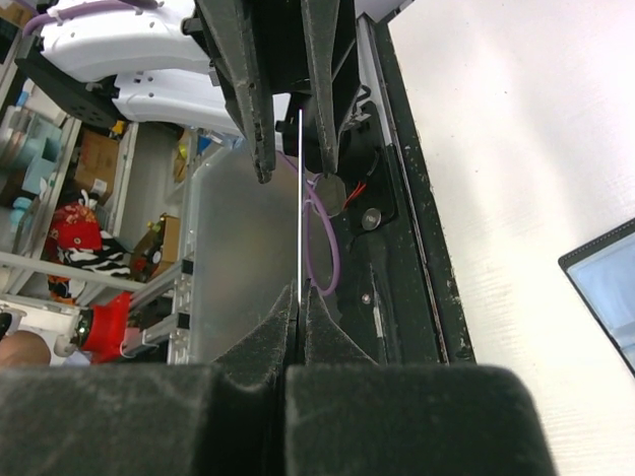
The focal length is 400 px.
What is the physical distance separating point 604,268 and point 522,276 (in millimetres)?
64

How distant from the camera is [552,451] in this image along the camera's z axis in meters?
0.30

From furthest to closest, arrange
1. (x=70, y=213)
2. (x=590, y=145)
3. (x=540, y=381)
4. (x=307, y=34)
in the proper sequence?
1. (x=70, y=213)
2. (x=590, y=145)
3. (x=540, y=381)
4. (x=307, y=34)

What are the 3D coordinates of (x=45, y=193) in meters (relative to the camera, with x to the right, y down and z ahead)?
(-1.329, -0.218, 1.933)

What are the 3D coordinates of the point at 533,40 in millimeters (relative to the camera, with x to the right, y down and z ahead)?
(231, -211, 420)

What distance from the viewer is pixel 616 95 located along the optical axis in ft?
1.14

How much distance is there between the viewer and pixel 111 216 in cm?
214.2

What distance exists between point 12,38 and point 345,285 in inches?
103.89

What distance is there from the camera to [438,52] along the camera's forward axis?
517mm

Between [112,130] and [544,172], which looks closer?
[544,172]

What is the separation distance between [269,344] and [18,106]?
2.57m

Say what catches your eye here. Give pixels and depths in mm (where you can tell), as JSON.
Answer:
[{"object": "card", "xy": [299, 197]}, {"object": "holder", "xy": [612, 288], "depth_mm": 301}]

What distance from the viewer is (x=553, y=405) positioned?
312mm

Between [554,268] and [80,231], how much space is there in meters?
2.07

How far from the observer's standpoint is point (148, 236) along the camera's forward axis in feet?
7.37

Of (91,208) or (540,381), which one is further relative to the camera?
(91,208)

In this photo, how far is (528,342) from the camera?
0.34 m

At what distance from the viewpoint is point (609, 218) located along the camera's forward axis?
32.2 centimetres
